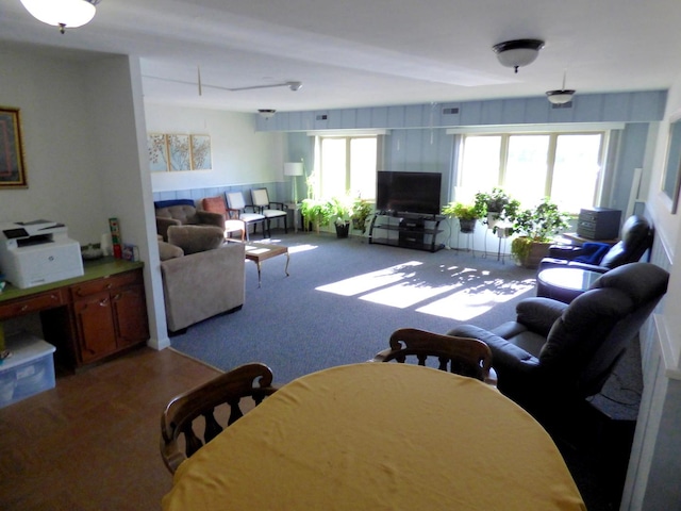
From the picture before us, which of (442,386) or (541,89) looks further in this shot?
(541,89)

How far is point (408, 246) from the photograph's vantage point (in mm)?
7277

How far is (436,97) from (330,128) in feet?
7.56

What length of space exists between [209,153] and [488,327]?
233 inches

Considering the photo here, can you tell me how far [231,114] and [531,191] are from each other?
5.55 metres

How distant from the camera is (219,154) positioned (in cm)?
789

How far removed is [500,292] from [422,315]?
1.32 meters

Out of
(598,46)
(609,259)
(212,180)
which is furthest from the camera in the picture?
(212,180)

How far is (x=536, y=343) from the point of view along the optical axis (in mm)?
2682

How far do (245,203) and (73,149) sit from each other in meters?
4.99

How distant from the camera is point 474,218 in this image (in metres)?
6.50

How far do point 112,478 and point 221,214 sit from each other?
5.37 metres

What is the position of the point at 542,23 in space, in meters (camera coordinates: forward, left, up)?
(2.21, -1.08, 1.24)

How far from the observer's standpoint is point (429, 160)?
7.20m

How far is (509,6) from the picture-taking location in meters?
1.95

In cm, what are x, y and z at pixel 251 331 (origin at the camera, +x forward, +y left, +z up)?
(396, 85, -73)

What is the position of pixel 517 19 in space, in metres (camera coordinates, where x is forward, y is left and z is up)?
(2.14, -0.91, 1.22)

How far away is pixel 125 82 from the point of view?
310cm

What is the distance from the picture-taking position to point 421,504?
105cm

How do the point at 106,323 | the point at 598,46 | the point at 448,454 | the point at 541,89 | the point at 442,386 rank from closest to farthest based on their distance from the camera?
the point at 448,454 < the point at 442,386 < the point at 598,46 < the point at 106,323 < the point at 541,89

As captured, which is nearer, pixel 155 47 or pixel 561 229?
pixel 155 47

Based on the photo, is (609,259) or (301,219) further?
(301,219)

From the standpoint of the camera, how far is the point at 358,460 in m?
1.21
